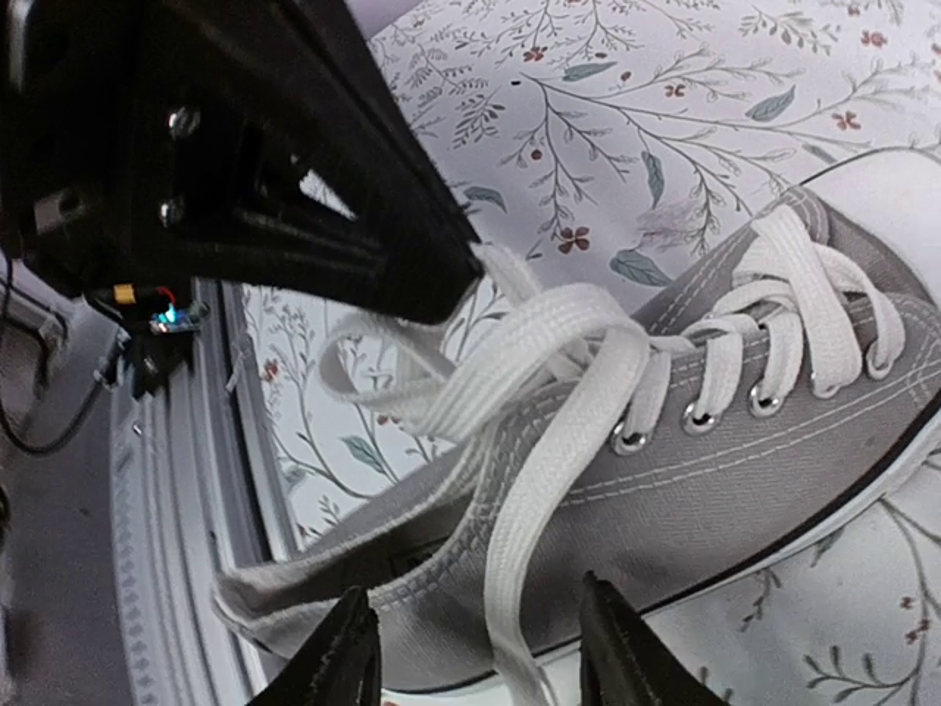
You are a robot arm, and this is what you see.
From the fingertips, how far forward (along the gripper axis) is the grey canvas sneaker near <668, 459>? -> Projected onto the approach axis, the distance from the fingertips to the grey canvas sneaker near <668, 459> comes to 16 mm.
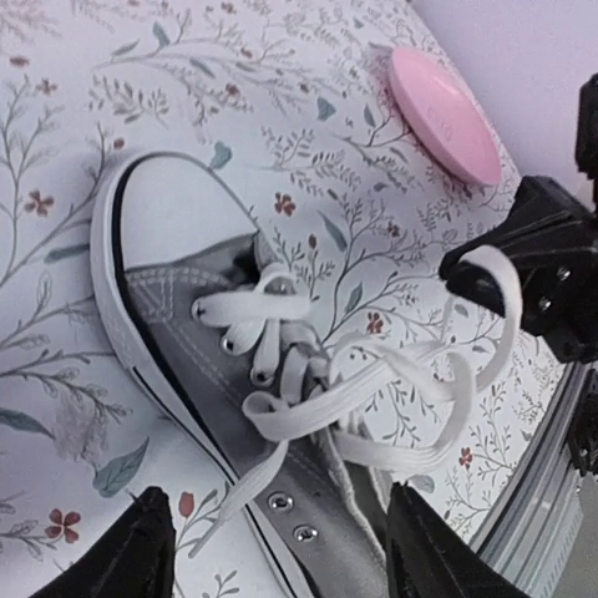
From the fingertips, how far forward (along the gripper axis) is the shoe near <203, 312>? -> Projected onto the approach axis, the distance from the fingertips to the shoe near <203, 312> comes to 71 mm.
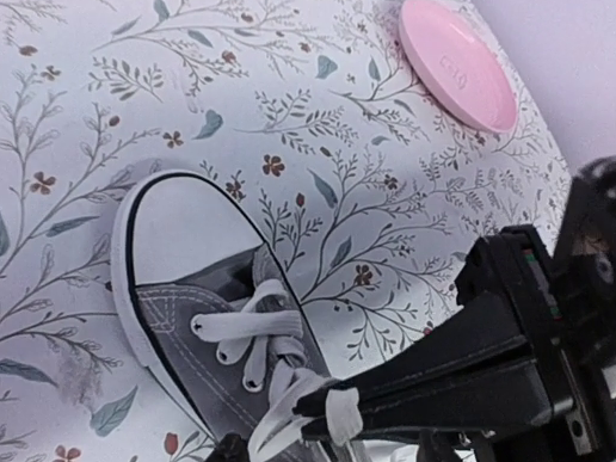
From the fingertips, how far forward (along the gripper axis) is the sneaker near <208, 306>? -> Projected onto the approach axis, the distance from the fingertips to the sneaker near <208, 306> comes to 76 mm.
